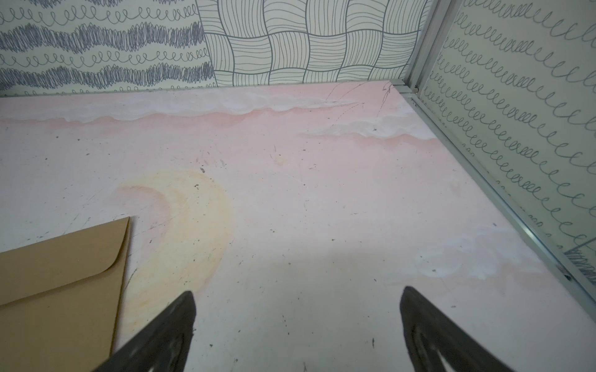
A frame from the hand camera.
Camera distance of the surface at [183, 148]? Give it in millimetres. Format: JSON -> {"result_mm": 265}
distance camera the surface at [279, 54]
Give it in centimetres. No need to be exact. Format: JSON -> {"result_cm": 37}
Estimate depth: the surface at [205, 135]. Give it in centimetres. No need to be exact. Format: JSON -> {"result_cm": 28}
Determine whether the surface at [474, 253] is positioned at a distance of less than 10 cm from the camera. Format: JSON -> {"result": false}
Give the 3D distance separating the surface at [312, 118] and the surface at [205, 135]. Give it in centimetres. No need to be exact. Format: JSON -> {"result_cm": 15}
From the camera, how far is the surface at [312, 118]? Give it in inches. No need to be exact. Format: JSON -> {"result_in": 12}
